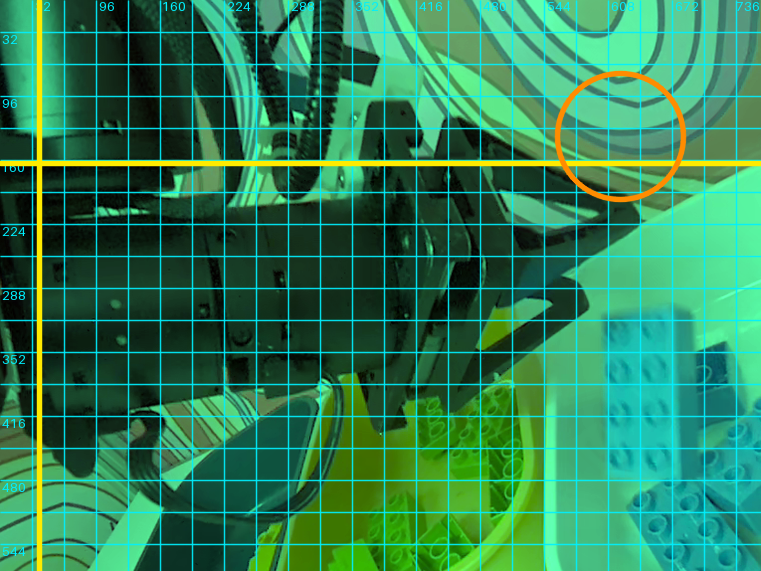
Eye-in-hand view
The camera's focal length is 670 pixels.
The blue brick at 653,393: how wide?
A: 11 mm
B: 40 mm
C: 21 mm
B: 40 mm
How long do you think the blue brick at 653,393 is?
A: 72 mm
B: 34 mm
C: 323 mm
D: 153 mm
A: 72 mm
